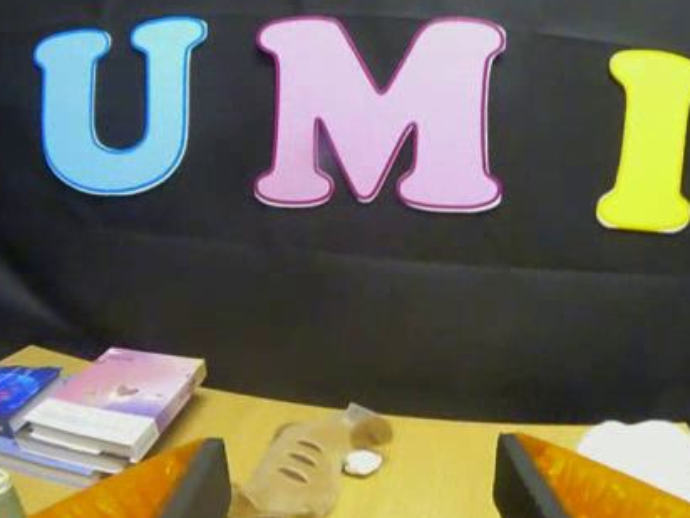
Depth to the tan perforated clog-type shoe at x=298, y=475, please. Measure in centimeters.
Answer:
54.2
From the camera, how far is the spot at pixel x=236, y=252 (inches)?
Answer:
32.8
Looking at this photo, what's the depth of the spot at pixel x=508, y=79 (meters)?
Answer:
0.719
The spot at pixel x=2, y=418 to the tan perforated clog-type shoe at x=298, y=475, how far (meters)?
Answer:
0.409
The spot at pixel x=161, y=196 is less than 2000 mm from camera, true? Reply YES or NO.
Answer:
YES
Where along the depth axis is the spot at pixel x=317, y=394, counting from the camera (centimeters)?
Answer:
87.6
